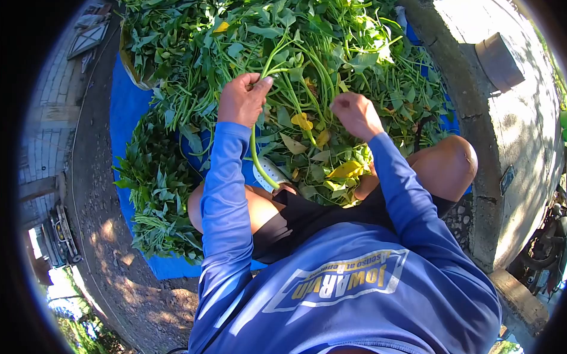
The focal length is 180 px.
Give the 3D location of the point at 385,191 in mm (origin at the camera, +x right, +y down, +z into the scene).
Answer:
(209, 28, 337)

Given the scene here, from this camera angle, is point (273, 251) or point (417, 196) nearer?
point (417, 196)

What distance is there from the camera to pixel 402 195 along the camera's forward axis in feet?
0.979

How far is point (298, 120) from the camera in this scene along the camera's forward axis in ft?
1.797

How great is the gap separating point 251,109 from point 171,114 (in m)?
0.631

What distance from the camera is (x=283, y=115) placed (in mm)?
578

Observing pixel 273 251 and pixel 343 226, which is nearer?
pixel 343 226

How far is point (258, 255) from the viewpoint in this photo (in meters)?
0.428

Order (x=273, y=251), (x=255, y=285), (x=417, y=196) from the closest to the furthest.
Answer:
(x=255, y=285) < (x=417, y=196) < (x=273, y=251)

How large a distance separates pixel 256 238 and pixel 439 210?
0.435 meters

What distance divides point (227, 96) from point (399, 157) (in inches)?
13.13

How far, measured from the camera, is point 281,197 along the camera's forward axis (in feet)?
1.743

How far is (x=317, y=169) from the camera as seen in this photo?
67.8 centimetres

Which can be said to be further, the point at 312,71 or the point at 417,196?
the point at 312,71

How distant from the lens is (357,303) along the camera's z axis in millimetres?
159

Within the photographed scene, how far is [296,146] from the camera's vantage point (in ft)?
2.179

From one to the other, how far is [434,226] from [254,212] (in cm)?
38.0

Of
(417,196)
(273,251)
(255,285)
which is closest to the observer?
(255,285)

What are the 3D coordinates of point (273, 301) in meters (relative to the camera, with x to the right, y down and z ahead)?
(-0.019, 0.177, 0.219)

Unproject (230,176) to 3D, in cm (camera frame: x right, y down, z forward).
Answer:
(-8.8, -0.1, 30.0)

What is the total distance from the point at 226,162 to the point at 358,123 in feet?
0.852

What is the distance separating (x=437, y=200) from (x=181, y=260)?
1203 mm

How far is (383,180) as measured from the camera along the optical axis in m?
0.336
